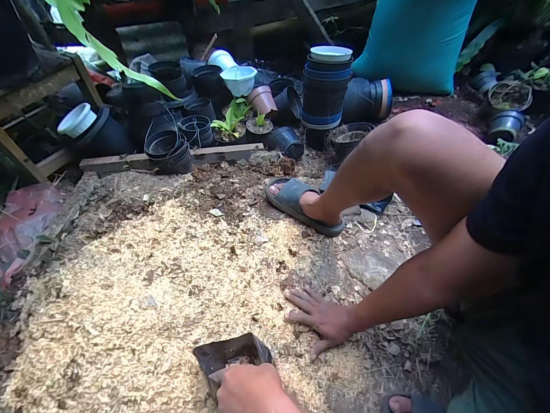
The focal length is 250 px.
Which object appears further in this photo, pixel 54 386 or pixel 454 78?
pixel 454 78

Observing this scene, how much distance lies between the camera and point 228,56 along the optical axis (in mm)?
1321

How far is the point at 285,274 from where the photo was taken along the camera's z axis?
687mm

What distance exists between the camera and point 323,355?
0.59 m

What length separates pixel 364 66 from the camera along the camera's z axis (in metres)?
1.35

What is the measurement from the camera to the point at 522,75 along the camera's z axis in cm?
116.9

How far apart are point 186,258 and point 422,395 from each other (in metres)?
0.60

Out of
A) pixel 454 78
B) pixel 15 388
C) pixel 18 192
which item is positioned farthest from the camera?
pixel 454 78

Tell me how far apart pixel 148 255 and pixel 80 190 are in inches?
23.20

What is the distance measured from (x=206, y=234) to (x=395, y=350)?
0.58m

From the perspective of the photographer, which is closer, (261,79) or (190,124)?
(190,124)

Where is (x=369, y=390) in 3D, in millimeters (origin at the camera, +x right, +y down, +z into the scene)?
(214, 415, 558)

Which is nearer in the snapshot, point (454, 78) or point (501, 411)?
point (501, 411)

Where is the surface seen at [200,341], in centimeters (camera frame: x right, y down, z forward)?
(-15.1, 27.4, 50.0)

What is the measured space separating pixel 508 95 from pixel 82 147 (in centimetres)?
192.0

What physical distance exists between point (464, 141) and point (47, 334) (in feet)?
2.42

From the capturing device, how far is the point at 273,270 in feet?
2.26

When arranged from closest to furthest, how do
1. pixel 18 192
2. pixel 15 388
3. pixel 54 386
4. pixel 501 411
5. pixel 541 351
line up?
pixel 541 351
pixel 501 411
pixel 54 386
pixel 15 388
pixel 18 192

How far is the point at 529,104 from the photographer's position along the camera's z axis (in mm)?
1163

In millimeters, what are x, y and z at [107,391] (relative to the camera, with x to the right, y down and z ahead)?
(-295, 324, 433)

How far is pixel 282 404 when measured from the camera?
0.28 m

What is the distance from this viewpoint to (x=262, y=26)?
165.3 cm

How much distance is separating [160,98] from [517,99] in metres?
1.65
